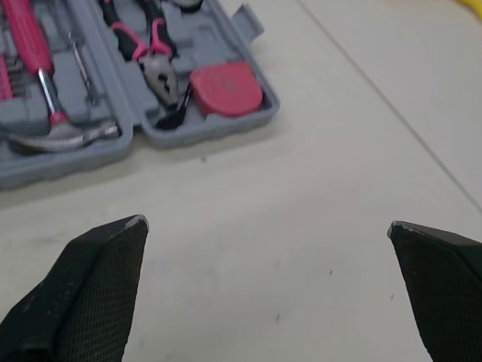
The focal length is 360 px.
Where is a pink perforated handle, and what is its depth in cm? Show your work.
Pixel: (25, 27)
Endpoints: (12, 34), (39, 24)
Size in the image = sqrt((39 - 12)^2 + (34 - 24)^2) = 29 px
Physical size ≈ 2.3 cm
Distance from the camera = focal length * physical size / size in the image = 360 * 2.3 / 29 = 28.6 cm
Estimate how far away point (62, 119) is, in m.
0.257
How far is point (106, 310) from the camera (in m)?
0.071
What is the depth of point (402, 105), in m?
0.384
